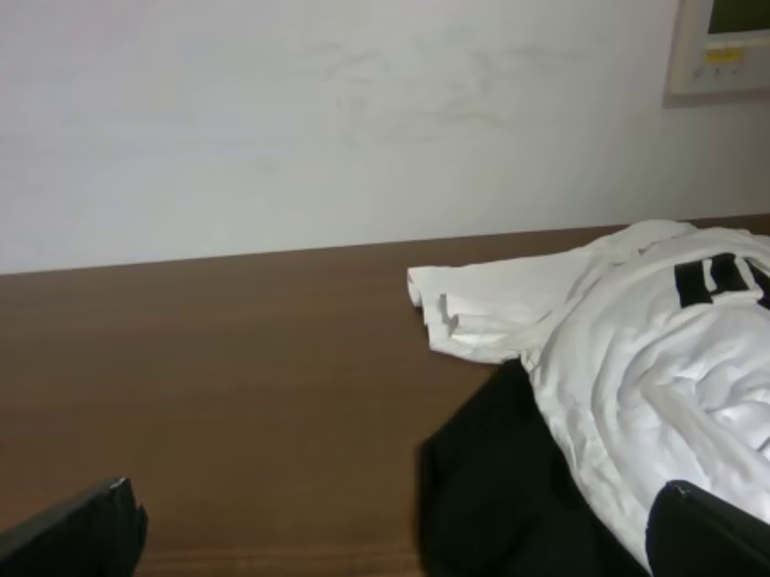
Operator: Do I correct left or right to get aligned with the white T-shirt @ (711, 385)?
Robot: right
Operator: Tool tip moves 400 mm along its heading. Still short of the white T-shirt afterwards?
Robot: no
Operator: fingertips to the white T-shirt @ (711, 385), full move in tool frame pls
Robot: right: 189 mm, down: 110 mm, forward: 210 mm
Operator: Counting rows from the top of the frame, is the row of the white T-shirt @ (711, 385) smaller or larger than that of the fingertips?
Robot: smaller
